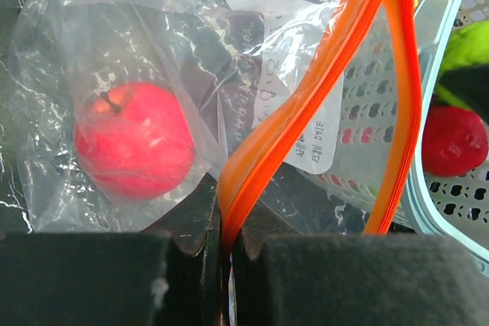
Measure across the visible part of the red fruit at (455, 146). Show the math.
Physical span ≈ 6.9 cm
Opposite edges: (455, 107), (455, 175)
Span in pixels = 175 − 107 = 68 px
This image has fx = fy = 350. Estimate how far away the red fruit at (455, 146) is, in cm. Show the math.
Distance = focal length × physical span / span in pixels = 350 × 6.9 / 68 = 35.5 cm
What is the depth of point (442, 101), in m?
0.36
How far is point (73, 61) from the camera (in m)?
0.28
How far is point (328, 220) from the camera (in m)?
0.41
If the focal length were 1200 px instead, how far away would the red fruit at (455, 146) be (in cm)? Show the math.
Distance = focal length × physical span / span in pixels = 1200 × 6.9 / 68 = 121.8 cm
